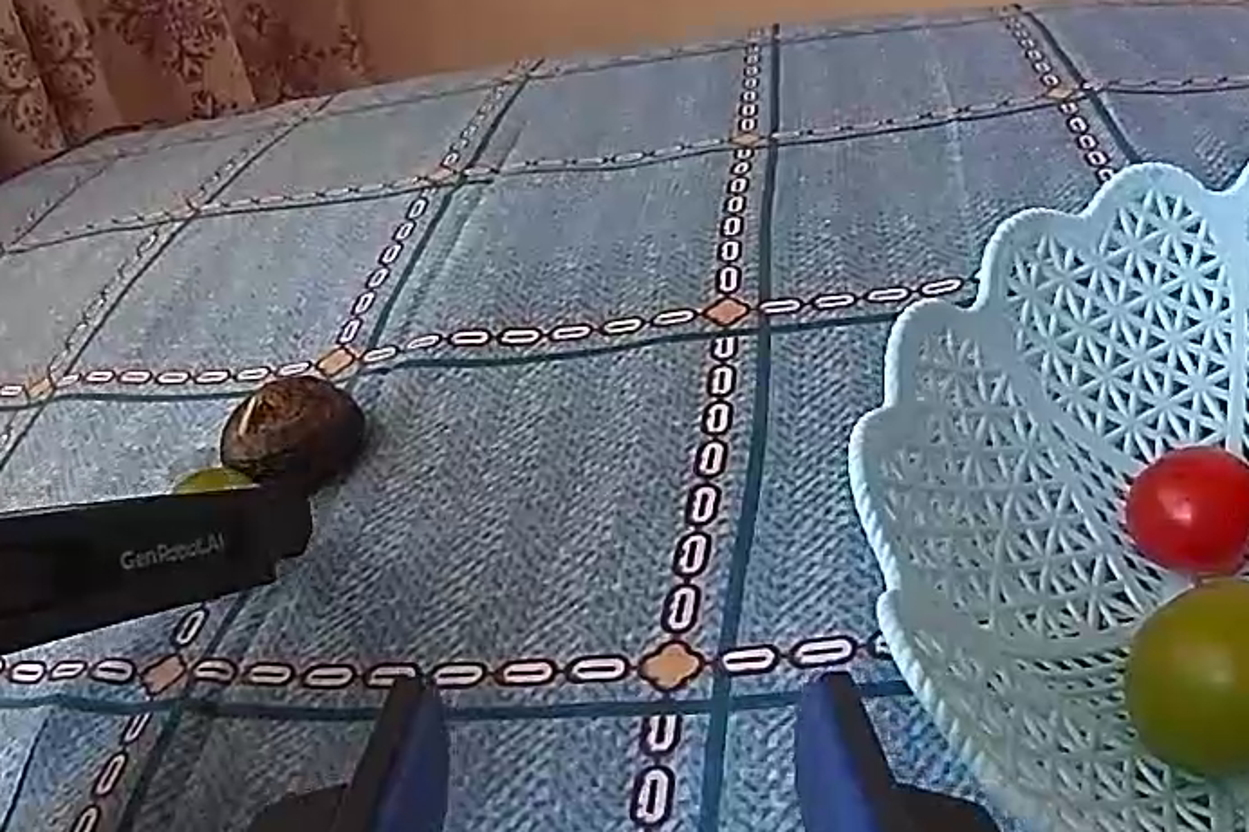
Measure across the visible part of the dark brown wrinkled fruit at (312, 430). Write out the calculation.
Real size ≈ 3.9 cm
Edges: (228, 419), (365, 438)
Size in the image = √((365 - 228)² + (438 - 419)²) = 138 px
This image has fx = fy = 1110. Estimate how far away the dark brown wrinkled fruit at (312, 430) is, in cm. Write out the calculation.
Distance from the camera = focal length × real size / size in the image = 1110 × 3.9 / 138 = 31.4 cm
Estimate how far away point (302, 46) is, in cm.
115.2
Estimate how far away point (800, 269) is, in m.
0.332
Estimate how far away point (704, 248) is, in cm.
35.3
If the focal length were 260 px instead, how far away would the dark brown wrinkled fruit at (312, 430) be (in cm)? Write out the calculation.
Distance from the camera = focal length × real size / size in the image = 260 × 3.9 / 138 = 7.3 cm
